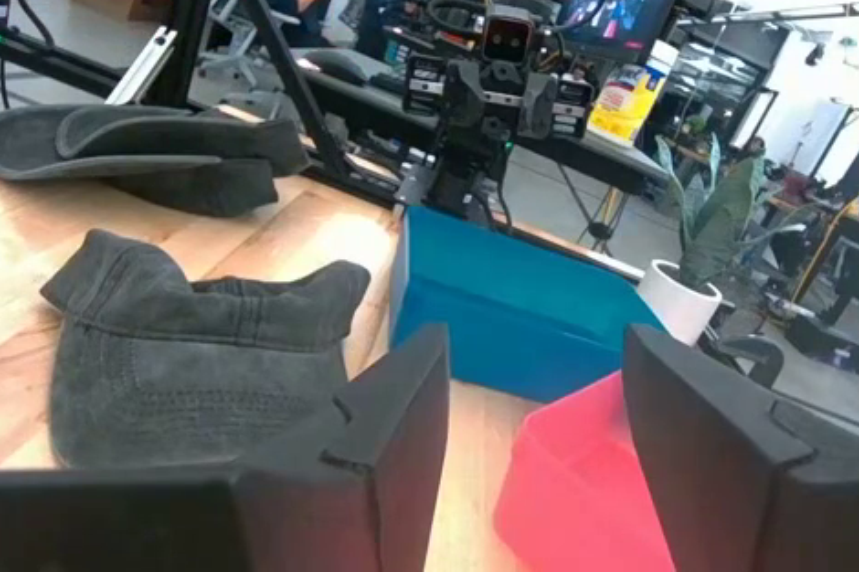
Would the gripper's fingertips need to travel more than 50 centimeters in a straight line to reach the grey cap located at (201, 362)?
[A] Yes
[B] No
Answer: B
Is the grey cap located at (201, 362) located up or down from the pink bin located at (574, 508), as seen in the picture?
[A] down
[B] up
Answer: B
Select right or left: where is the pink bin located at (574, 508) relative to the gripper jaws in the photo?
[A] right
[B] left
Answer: A
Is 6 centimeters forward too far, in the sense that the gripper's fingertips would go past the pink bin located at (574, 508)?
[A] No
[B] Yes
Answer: A
